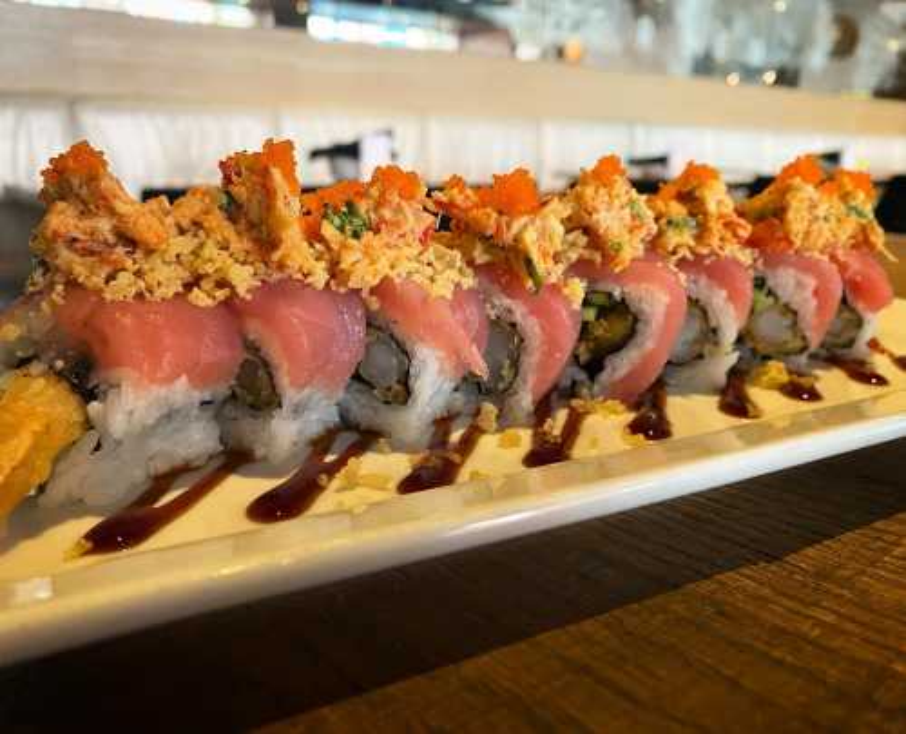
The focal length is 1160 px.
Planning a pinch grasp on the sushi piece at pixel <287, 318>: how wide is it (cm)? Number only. 2.6
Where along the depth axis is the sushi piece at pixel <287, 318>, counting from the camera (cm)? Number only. 23.6
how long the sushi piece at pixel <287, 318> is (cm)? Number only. 6.6
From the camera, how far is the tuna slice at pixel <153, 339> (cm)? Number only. 22.4
